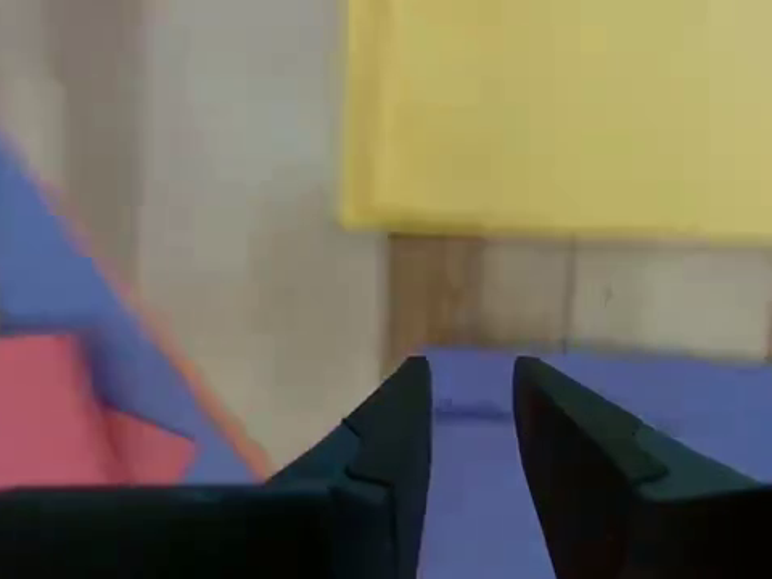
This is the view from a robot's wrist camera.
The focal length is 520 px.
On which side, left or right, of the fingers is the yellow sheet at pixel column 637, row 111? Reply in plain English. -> The answer is right.
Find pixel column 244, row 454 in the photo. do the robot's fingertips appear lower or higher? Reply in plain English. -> The robot's fingertips are higher in the photo.
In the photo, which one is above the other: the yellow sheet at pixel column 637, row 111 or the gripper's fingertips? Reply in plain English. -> The yellow sheet at pixel column 637, row 111 appears above the gripper's fingertips in the photo.
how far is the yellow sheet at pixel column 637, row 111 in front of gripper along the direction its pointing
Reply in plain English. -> Looks like 2.6 in.
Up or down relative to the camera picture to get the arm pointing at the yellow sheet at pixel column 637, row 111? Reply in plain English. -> Camera frame says up.
